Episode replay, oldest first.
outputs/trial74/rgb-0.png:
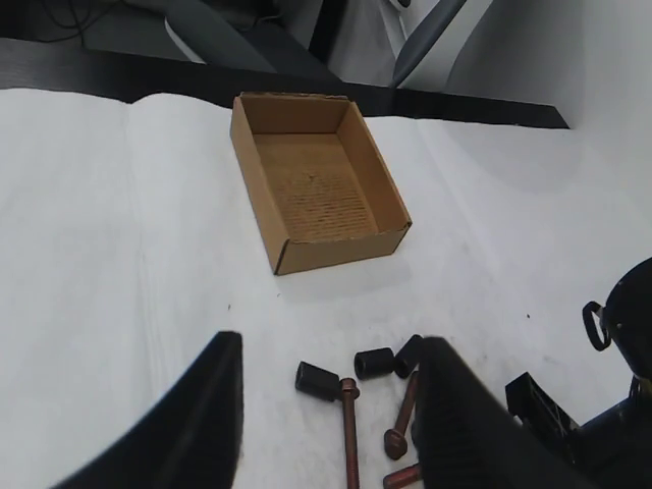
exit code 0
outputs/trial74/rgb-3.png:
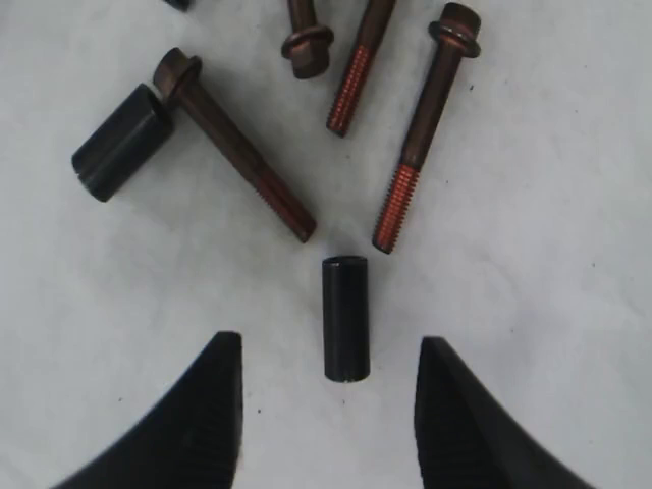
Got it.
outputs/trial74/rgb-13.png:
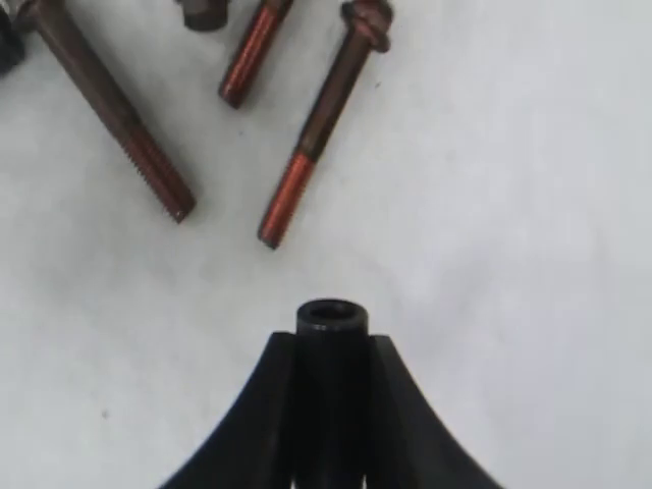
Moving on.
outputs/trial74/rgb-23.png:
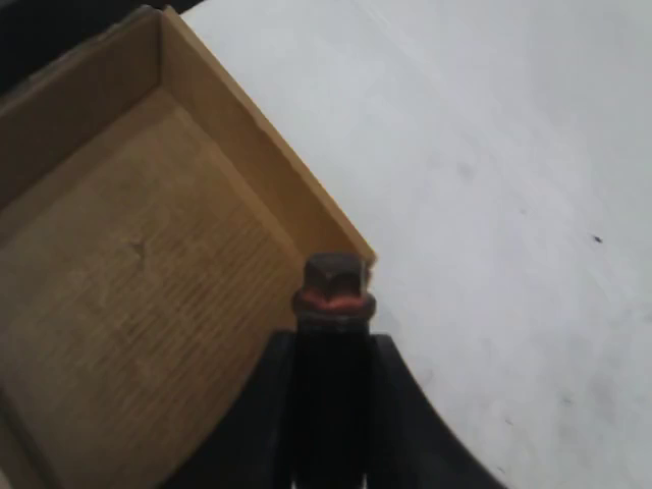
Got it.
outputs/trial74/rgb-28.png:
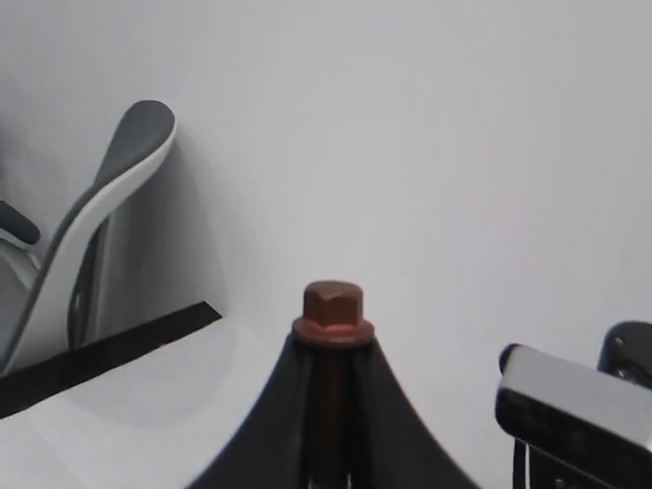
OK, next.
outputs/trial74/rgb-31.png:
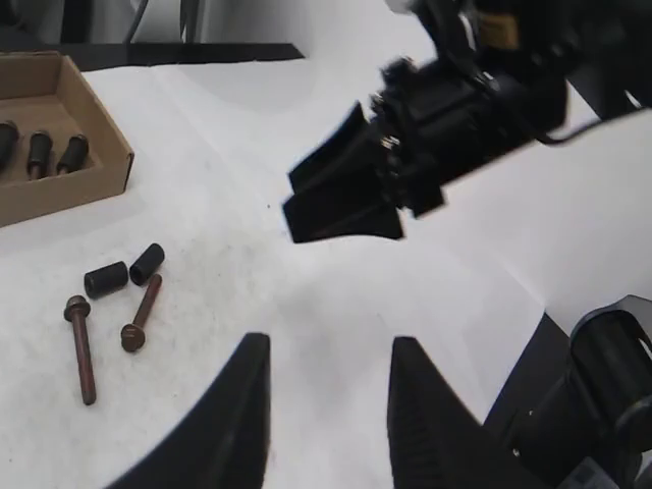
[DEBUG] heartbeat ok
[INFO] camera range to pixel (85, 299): 359 mm.
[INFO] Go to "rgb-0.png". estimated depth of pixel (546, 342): 433 mm.
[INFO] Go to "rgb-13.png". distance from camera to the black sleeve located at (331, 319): 114 mm.
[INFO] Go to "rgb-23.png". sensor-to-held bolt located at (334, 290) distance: 101 mm.
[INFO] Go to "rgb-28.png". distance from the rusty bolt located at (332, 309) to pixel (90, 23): 843 mm.
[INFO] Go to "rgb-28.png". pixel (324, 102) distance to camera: 596 mm.
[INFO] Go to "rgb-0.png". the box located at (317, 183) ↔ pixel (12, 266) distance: 243 mm.
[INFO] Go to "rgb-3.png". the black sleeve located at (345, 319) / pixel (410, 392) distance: 40 mm.
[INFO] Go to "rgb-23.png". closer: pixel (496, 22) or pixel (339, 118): Pixel (339, 118).
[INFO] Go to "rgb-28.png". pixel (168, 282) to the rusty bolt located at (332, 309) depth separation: 681 mm.
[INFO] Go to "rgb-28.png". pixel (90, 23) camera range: 783 mm.
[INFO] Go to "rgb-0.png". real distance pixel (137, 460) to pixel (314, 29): 1566 mm.
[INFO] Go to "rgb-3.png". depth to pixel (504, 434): 77 mm.
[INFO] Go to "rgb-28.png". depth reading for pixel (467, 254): 534 mm.
